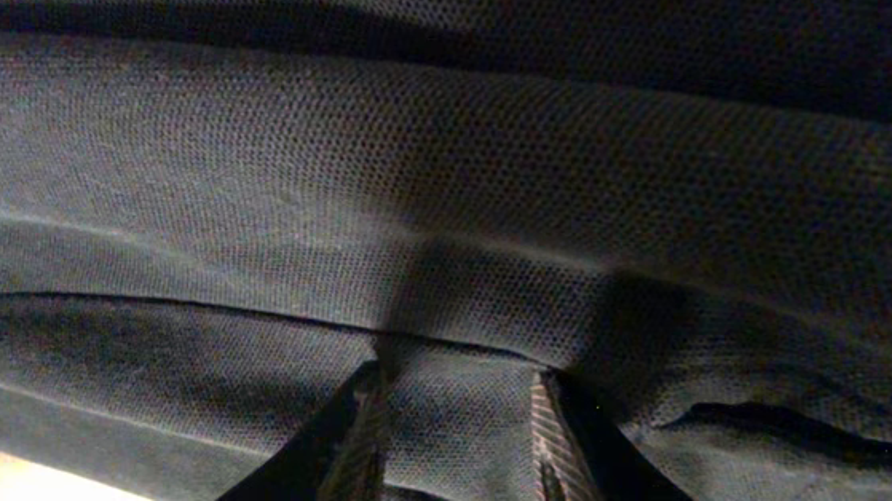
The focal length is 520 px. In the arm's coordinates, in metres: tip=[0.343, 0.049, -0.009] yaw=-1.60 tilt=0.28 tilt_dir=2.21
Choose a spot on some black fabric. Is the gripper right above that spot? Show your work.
Black fabric: at (605, 166)
Spot straight below the gripper: (463, 401)
Gap right in the image: about 0.018 m
Gap up in the image: about 0.052 m
Image right, in the arm's axes = (cos(yaw), sin(yaw)) = (cos(-1.60), sin(-1.60)) = (-0.029, -1.000)
Image up, in the arm's axes = (-sin(yaw), cos(yaw)) = (1.000, -0.029)
Move = gap right * image right + gap up * image up = 0.018 * (-0.029, -1.000) + 0.052 * (1.000, -0.029) = (0.051, -0.020) m
New position = tip + move = (0.343, 0.049) + (0.051, -0.020) = (0.394, 0.029) m
Length of the move = sqrt(0.051^2 + (-0.020)^2) = 0.055 m
Lined up (within 0.02 m)? 0.055 >= 0.02, so no
